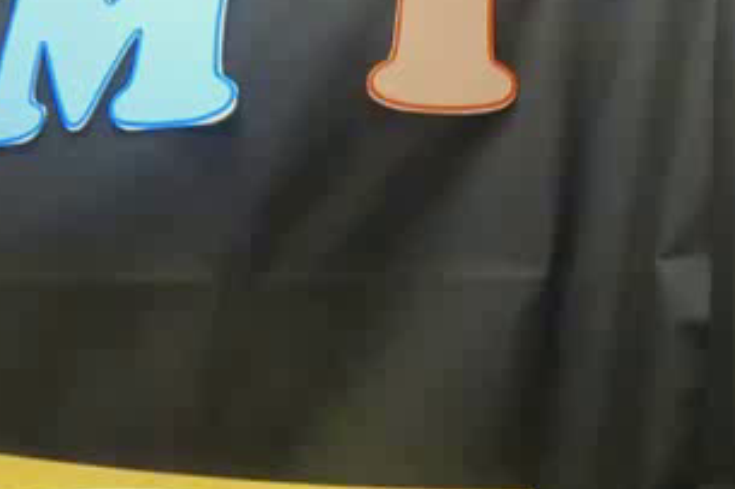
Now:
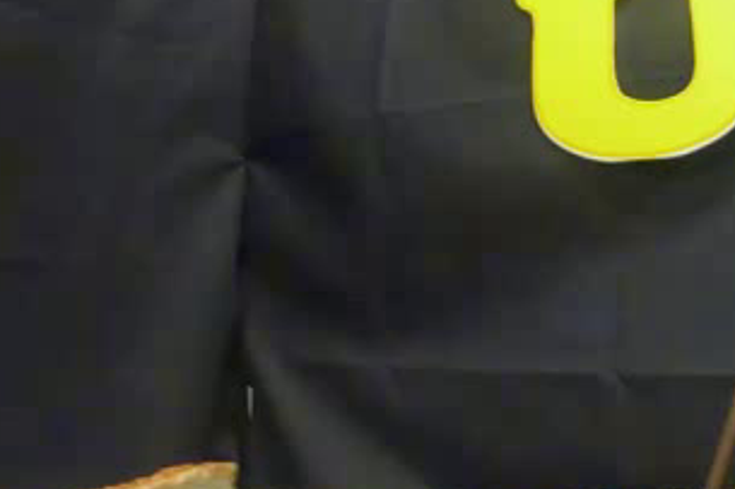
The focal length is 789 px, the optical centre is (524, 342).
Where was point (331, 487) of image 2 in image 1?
hidden
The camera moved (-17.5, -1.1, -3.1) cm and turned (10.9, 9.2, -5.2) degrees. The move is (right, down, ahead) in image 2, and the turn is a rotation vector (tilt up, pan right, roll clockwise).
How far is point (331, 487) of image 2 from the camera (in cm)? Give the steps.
Match in image 1: hidden, so can't triangulate
Depth ≈ 110.3 cm
